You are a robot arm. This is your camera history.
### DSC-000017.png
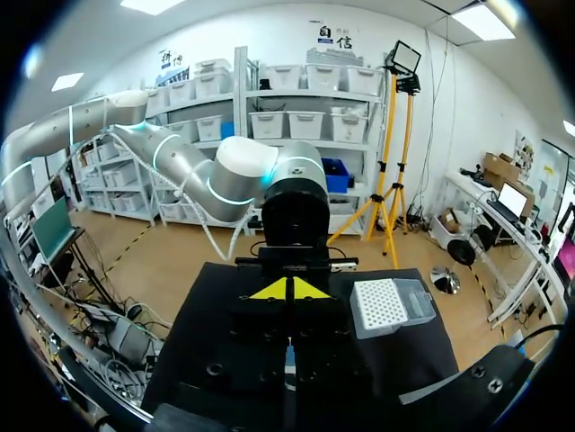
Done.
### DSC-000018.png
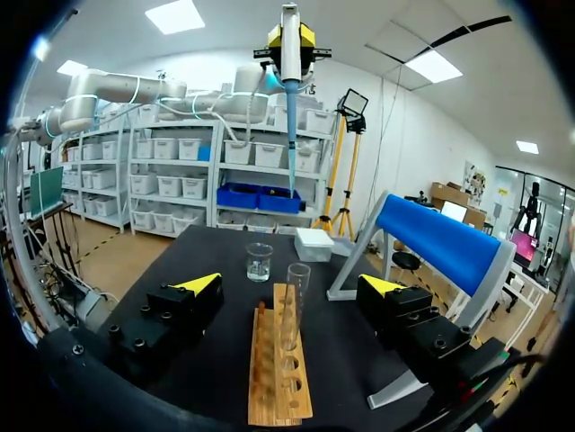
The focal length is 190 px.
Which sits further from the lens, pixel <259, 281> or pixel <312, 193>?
pixel <312, 193>
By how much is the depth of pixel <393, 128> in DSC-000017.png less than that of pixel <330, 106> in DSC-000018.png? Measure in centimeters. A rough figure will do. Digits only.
48
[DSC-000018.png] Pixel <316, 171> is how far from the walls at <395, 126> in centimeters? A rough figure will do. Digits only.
149
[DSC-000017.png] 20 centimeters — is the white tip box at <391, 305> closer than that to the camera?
No
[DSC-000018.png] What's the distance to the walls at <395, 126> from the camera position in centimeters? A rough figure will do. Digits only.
234
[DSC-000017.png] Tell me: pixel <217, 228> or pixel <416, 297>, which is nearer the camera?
pixel <416, 297>
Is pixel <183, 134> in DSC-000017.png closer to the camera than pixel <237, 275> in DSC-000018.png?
No
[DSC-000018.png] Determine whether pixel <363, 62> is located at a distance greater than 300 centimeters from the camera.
No
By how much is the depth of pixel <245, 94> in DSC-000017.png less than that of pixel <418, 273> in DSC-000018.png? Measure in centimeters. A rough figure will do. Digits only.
69
